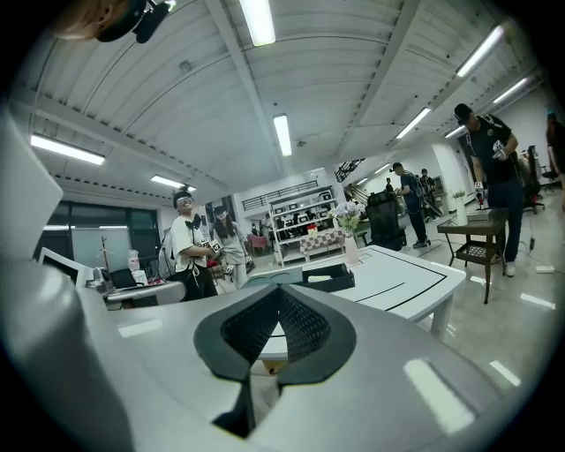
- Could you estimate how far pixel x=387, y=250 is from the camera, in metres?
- Maybe 0.59 metres.
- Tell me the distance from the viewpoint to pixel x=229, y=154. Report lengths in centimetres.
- Its depth is about 272 centimetres.
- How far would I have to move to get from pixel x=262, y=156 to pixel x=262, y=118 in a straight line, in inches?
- Around 58 inches.
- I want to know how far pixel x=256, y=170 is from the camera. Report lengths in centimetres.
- 394 centimetres.
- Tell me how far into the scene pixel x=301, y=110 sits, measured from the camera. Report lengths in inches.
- Around 77 inches.
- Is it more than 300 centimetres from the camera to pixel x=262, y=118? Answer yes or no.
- no
